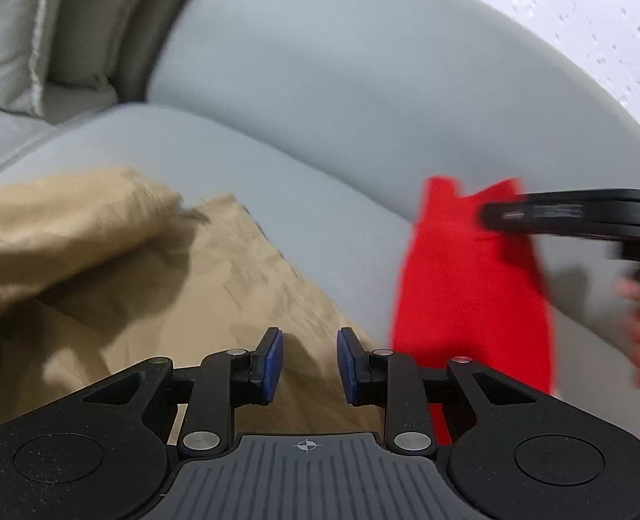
Input: Locate a tan garment with one point.
Output: (136, 279)
Input: When you look at this picture and think about how far things are from the camera, which would you say is nearer, the spot at pixel (134, 176) or the spot at pixel (313, 104)?
Output: The spot at pixel (134, 176)
Input: At which pixel can you see a grey sofa seat, and how far away, in metres?
Output: (293, 169), 0.335 metres
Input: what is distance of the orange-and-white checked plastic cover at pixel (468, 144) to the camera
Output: No orange-and-white checked plastic cover visible
